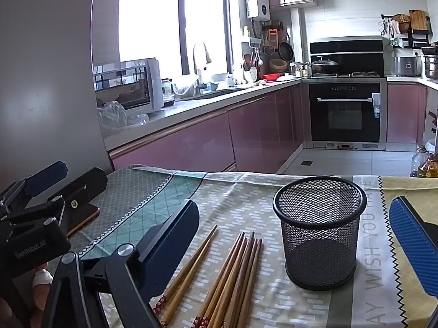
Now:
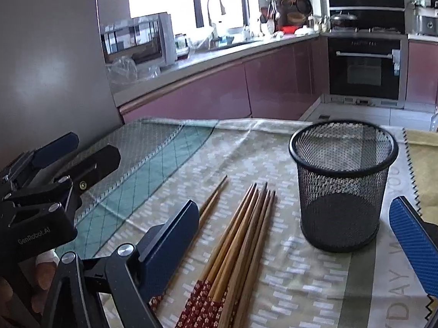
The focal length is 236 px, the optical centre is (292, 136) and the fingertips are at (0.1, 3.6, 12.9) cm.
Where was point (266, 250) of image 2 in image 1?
[256, 291]
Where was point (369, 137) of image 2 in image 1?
[343, 190]
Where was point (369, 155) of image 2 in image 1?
[345, 206]
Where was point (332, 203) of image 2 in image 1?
[314, 248]
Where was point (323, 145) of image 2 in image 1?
[302, 200]
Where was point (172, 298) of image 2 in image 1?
out of view
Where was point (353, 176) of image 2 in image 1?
[328, 227]
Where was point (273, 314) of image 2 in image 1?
out of view
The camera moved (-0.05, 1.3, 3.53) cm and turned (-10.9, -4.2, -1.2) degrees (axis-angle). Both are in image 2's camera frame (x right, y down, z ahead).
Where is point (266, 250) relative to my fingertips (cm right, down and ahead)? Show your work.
Same point in image 1: (256, 291)
Lens distortion: too large to triangulate
Estimated depth ~ 20.6 cm
Right of the camera ~ -2.5 cm
Down from the camera ~ 11.0 cm
Offset = (right, down, depth) - fingertips = (-2.5, 11.0, 20.6) - (0.1, 3.6, 12.9) = (-2.6, 7.4, 7.7) cm
Would closing now pinch that exact spot? no
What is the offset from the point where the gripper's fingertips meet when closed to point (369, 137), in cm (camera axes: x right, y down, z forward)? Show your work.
Same point in image 1: (343, 190)
Lens distortion: too large to triangulate
Estimated depth ~ 20.4 cm
Right of the camera ~ 6.9 cm
Down from the camera ~ 0.1 cm
Offset = (right, down, depth) - fingertips = (6.9, 0.1, 20.4) - (0.1, 3.6, 12.9) = (6.8, -3.5, 7.5) cm
Would closing now pinch that exact spot? no
